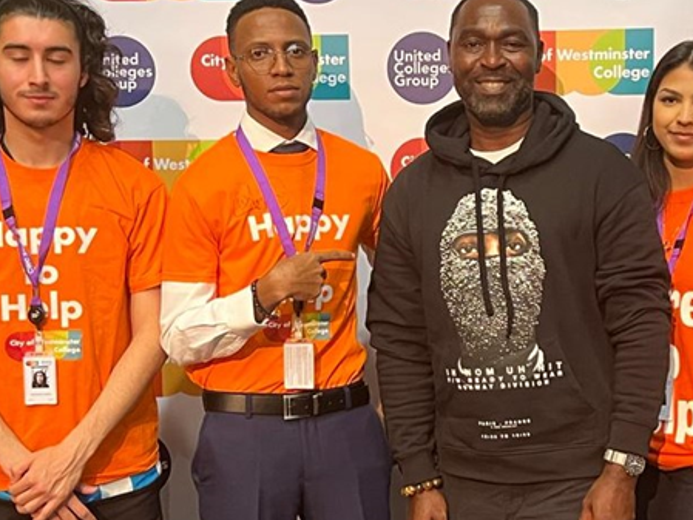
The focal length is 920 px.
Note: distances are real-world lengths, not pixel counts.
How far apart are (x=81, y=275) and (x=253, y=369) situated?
1.60 ft

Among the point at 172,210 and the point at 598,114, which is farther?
the point at 598,114

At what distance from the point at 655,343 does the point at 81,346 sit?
136 centimetres

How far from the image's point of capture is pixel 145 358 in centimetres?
234

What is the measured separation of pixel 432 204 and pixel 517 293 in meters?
0.28

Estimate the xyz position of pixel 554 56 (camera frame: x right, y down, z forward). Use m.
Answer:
(0.71, -0.69, 3.10)

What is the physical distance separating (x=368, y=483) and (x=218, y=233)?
0.76 meters

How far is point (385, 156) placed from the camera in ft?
10.5

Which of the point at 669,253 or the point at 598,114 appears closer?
the point at 669,253

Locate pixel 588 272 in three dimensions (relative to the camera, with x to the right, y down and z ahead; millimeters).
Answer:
(530, 27, 1989)

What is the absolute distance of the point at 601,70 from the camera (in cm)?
308

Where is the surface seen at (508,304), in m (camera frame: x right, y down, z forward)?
(0.35, 0.10, 2.00)

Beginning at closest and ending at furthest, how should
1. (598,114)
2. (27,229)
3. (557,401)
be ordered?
(557,401)
(27,229)
(598,114)

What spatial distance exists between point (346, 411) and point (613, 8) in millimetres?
1654

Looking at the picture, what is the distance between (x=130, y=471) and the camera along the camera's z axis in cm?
238

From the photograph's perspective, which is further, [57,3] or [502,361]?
[57,3]

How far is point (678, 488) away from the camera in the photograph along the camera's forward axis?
213cm

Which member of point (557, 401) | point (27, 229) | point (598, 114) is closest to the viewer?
point (557, 401)

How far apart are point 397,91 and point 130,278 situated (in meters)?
1.23

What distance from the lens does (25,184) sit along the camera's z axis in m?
2.36

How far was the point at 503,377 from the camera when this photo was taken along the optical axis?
1989 millimetres

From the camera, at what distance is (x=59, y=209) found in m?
2.34

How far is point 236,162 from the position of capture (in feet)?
8.08
